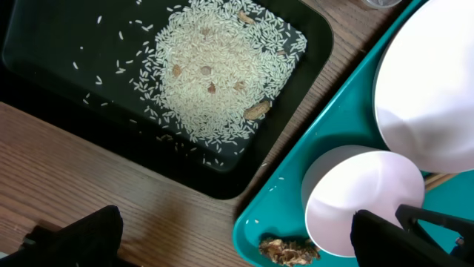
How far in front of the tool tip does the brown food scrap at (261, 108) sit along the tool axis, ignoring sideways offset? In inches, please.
6.2
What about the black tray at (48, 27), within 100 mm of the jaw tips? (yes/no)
No
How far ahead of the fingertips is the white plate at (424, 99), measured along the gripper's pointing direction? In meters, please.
0.168
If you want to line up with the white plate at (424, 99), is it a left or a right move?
right
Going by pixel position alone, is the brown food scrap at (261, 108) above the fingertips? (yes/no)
Yes
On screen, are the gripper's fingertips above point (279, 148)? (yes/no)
No
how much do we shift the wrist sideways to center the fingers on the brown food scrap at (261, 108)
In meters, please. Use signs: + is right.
0.024
